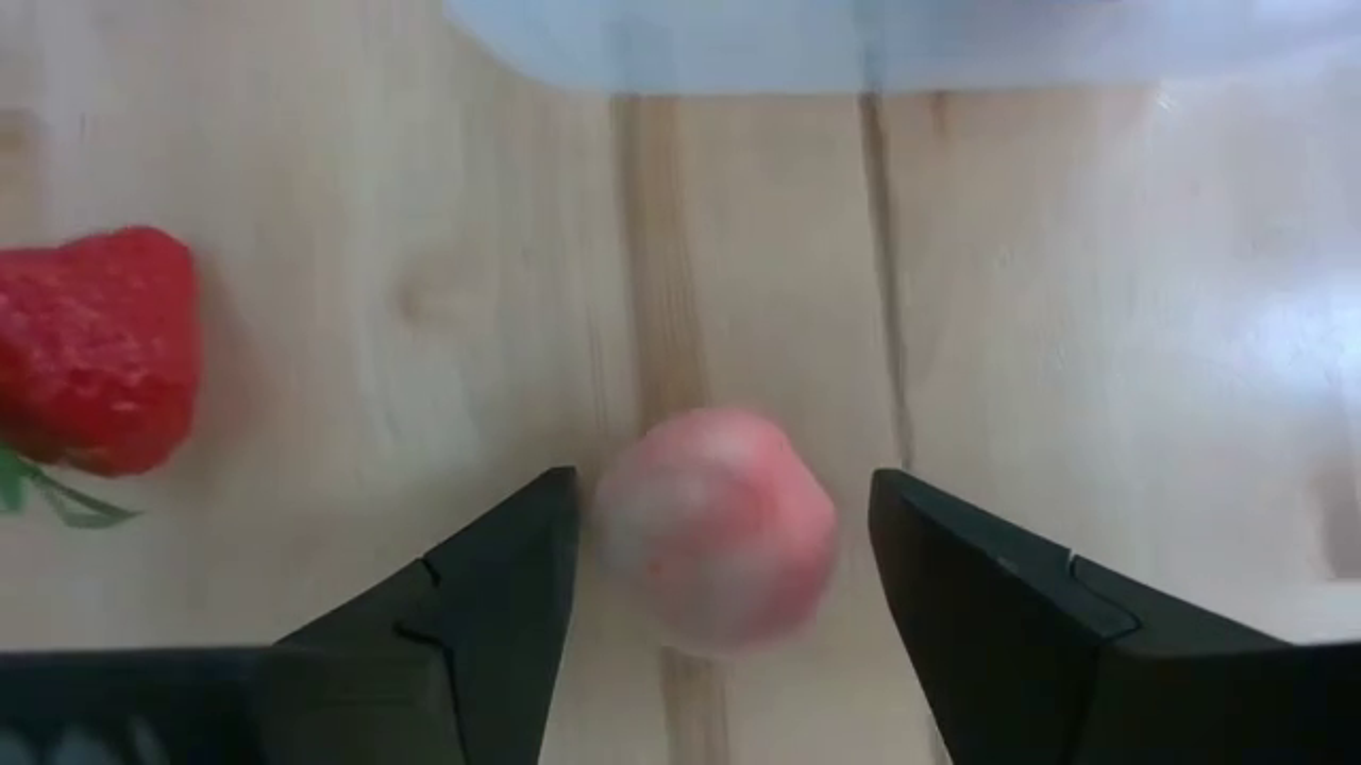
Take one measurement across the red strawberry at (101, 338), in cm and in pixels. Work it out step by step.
Physical span ≈ 4.3 cm
Edge pixels: (101, 234), (101, 525)
Apparent span = 525 − 234 = 291 px
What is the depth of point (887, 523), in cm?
10.0
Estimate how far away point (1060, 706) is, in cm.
6.5
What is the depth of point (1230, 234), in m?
0.128
